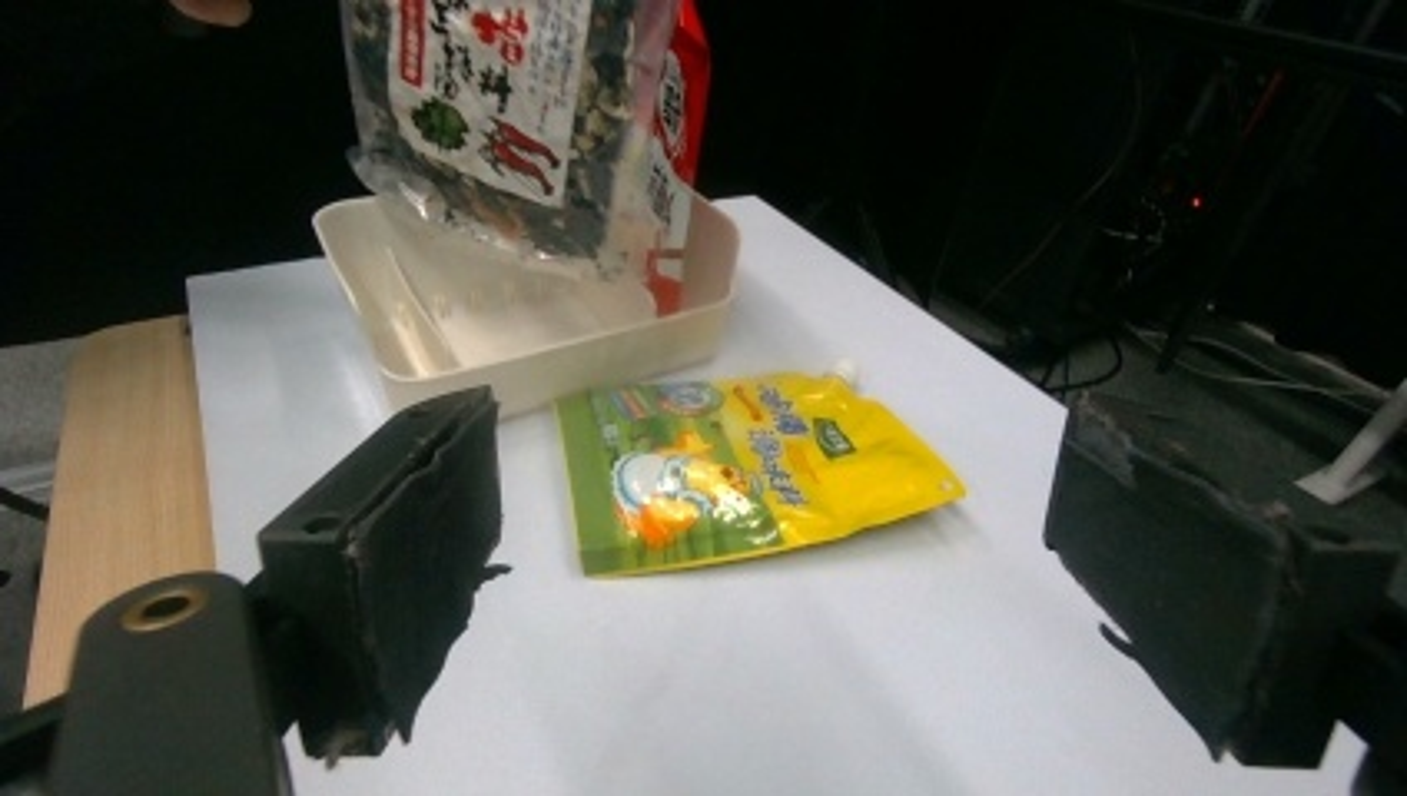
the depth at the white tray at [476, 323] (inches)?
18.9 inches
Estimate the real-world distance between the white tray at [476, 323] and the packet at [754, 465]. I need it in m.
0.218 metres
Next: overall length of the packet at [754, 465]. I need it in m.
0.197 metres
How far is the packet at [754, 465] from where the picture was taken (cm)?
38.9 centimetres
